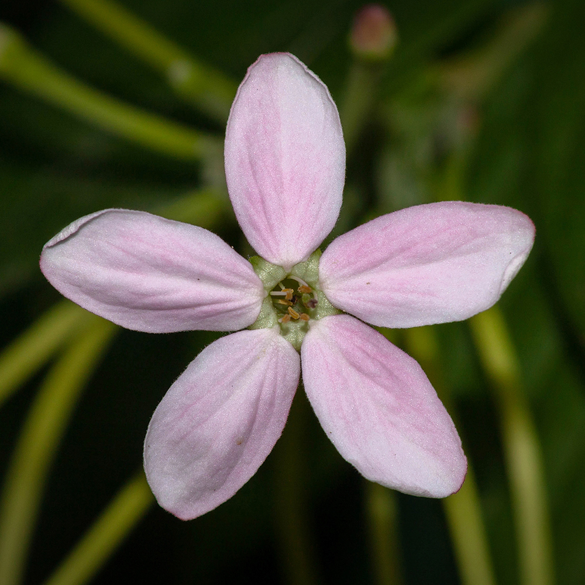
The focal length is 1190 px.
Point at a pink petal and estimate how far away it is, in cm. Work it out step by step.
Pixel: (152, 272)
Endpoints: (44, 248), (261, 299)
Size in the image = √((261 − 44)² + (299 − 248)²) = 223 px
Real size ≈ 1.4 cm
Distance from the camera = focal length × real size / size in the image = 1190 × 1.4 / 223 = 7.5 cm
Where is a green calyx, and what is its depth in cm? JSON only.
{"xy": [291, 298], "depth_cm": 8.3}
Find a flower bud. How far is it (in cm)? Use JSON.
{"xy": [373, 33], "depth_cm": 9.0}
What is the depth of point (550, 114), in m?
0.10
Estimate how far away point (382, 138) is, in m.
0.11
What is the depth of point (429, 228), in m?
0.07
